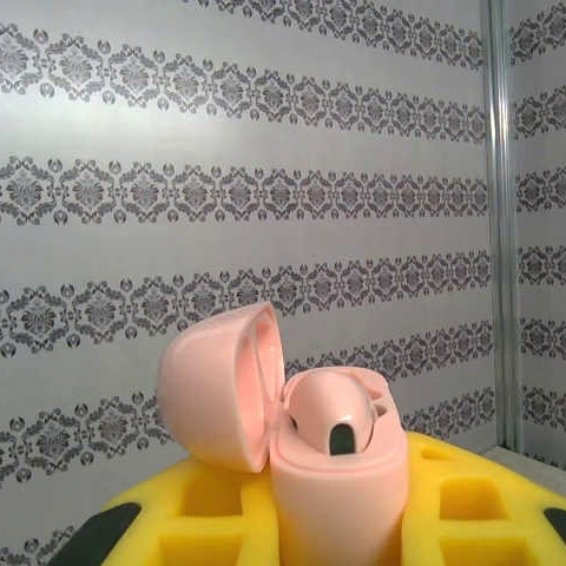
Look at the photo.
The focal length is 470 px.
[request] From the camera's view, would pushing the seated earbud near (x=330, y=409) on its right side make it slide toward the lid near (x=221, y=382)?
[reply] Yes.
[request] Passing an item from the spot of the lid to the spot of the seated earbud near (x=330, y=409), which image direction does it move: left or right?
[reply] Right.
